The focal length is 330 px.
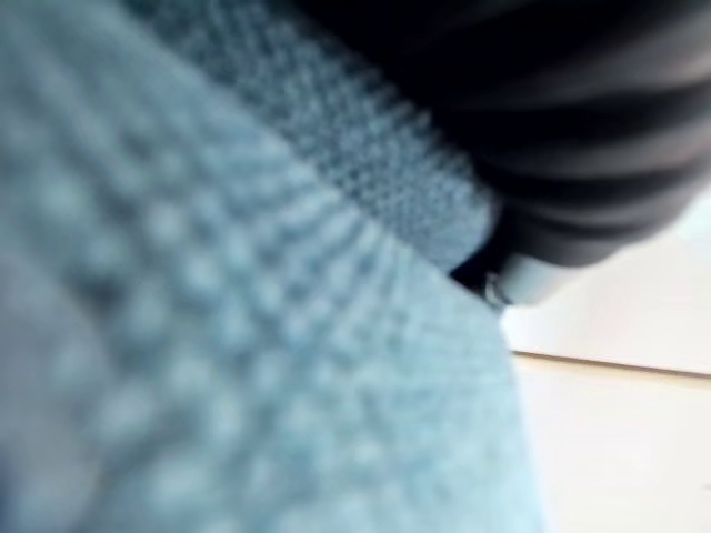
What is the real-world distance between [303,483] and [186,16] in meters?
0.059

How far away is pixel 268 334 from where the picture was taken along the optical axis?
0.034 metres

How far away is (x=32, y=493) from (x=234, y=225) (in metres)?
0.025

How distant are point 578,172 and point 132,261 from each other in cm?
7.0

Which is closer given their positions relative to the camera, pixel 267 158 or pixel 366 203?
pixel 267 158

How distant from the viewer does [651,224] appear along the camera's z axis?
0.082 m

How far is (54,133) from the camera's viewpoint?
27 mm

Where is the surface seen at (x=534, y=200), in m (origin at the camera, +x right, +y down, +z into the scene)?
(0.037, -0.016, 0.072)

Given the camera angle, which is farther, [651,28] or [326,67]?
[326,67]

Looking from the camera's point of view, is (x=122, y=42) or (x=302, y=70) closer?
(x=122, y=42)

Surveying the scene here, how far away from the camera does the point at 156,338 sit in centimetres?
3.0

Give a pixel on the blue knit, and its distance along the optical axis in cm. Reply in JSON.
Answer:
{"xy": [223, 332], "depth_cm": 3.2}

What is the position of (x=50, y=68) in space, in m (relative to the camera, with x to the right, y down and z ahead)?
(-0.026, -0.017, 0.027)

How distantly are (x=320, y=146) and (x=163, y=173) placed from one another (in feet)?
0.166

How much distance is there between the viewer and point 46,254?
25 millimetres

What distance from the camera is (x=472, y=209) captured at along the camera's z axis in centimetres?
7.3

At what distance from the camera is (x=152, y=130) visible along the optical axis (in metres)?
0.031

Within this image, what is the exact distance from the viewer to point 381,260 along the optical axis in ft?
0.154
